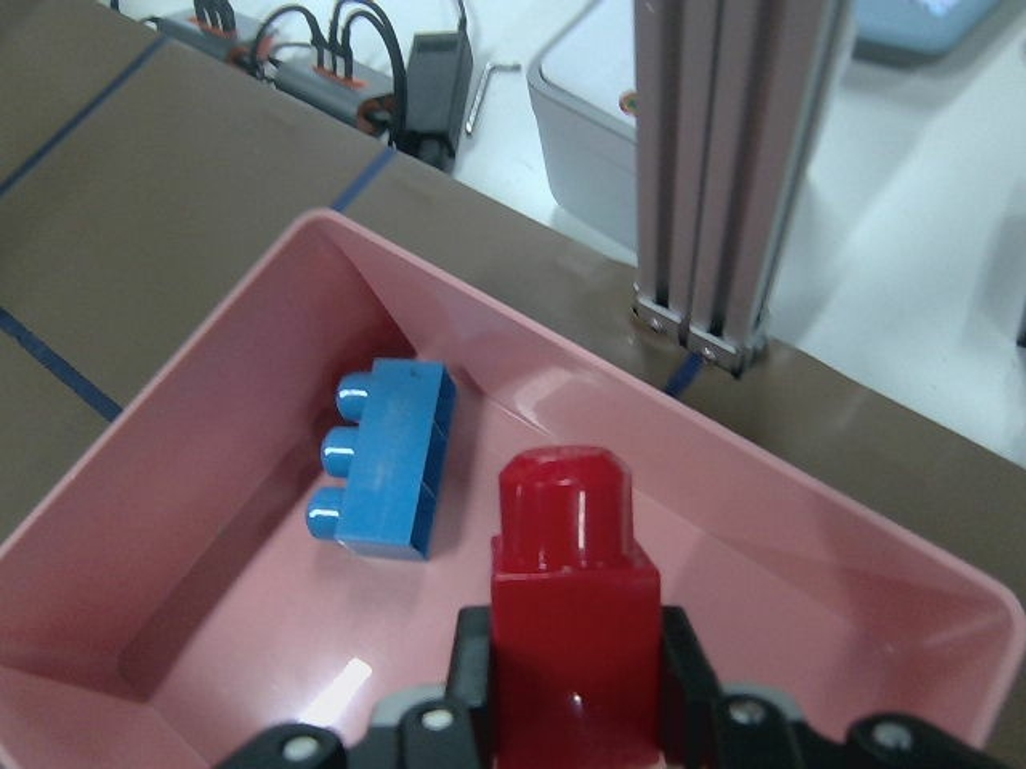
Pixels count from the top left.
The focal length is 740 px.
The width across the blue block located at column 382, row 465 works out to 2.4 in.
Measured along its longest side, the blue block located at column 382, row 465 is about 3.9 in.
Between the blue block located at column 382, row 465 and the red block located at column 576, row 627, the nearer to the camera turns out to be the red block.
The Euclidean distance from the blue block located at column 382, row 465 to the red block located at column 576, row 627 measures 9.6 in.
